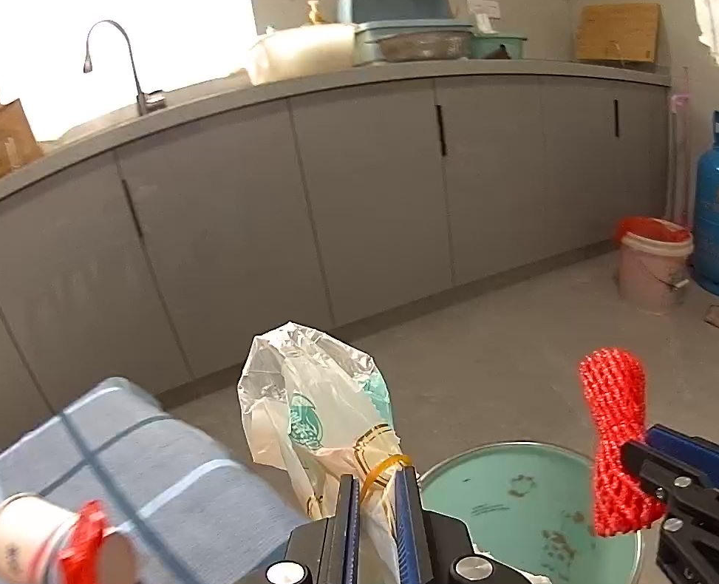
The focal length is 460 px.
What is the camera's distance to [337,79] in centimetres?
105.2

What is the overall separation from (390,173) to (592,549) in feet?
3.398

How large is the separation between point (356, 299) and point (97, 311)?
2.332ft

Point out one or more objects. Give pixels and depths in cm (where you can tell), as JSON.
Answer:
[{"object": "crumpled clear plastic bag", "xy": [314, 415]}, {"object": "blue checked cloth", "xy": [140, 477], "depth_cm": 30.4}, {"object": "red wrapper", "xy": [83, 565], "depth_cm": 15.3}, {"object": "pink bucket", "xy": [654, 270], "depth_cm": 120.2}, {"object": "teal bin", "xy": [493, 499], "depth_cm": 43.1}, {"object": "tipped white paper cup", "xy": [21, 542], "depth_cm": 18.3}]

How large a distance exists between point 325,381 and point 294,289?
3.541ft

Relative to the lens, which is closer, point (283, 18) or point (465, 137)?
point (465, 137)

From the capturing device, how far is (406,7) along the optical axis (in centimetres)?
137.3

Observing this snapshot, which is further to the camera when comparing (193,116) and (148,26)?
(148,26)

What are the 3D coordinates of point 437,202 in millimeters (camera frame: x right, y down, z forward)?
(220, -261, 1294)

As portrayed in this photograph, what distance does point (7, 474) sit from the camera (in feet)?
1.047

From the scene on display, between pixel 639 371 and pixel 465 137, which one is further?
pixel 465 137

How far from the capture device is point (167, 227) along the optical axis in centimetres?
102.6

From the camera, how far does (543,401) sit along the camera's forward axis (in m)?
1.015

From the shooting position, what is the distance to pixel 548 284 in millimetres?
1529

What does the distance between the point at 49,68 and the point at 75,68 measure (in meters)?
0.104

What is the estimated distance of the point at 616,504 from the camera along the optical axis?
0.574 feet

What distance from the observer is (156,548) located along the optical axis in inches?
9.51

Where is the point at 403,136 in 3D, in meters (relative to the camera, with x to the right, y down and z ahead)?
(0.116, -0.425, 1.186)
